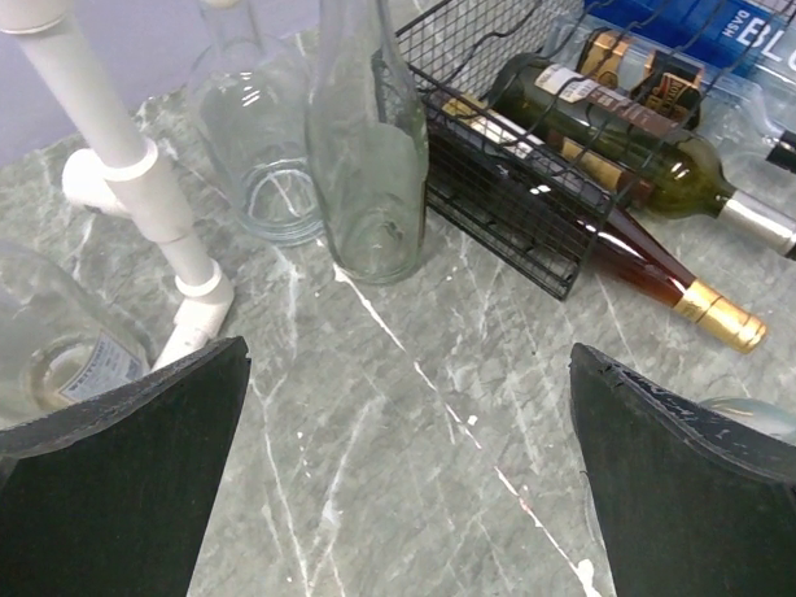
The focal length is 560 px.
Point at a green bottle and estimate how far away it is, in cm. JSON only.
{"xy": [543, 96], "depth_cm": 48.1}
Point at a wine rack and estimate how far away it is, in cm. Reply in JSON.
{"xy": [490, 22], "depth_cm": 62.2}
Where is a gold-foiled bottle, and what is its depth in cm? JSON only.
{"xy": [632, 258], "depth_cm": 42.7}
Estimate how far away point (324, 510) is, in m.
0.388
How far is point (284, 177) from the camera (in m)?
0.423
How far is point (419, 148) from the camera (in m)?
0.364
